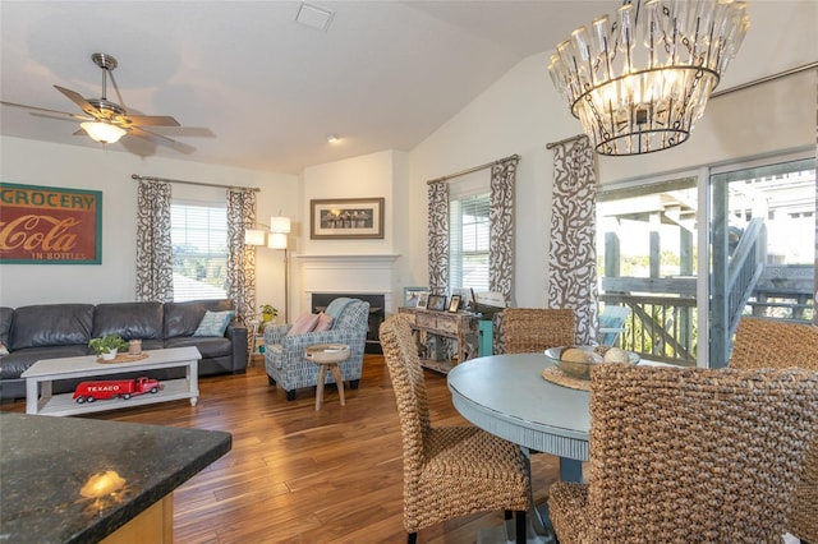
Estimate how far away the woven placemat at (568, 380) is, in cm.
155.3
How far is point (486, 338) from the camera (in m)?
3.90
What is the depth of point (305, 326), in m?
4.05
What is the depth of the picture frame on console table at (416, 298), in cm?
508.2
